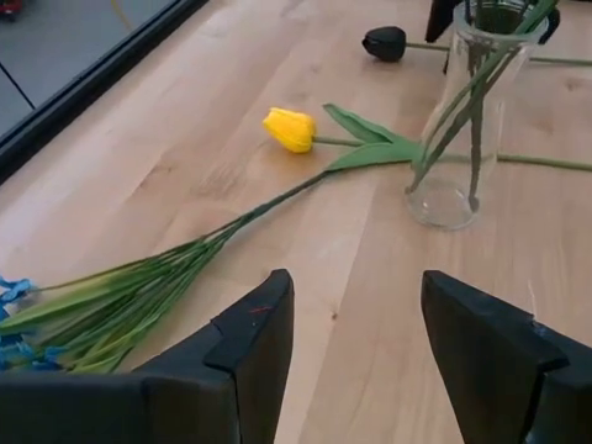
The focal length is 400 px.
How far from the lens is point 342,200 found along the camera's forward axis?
31.3cm

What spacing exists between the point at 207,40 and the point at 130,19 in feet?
7.821

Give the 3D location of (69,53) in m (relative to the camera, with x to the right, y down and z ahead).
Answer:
(-1.222, -0.913, 2.238)

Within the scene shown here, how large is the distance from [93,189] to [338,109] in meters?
0.221

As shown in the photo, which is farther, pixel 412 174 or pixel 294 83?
pixel 294 83

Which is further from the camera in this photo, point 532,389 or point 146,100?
point 146,100

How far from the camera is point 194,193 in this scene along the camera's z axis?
32.9 centimetres

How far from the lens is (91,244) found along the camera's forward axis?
0.301 meters

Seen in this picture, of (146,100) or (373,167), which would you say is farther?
(146,100)

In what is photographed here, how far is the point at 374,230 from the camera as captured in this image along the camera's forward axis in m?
0.293

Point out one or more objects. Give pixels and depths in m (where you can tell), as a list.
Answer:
- yellow bud (289, 130): 0.334 m
- glass vase (460, 123)

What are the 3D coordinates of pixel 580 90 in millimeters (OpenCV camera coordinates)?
(292, -135, 389)

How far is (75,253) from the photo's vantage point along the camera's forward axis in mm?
297

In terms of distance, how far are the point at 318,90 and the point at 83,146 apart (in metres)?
0.230

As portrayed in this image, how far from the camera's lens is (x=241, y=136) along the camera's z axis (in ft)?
1.219

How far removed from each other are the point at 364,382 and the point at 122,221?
214 mm

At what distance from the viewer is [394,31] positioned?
1.386 feet

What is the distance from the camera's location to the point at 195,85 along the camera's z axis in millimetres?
430
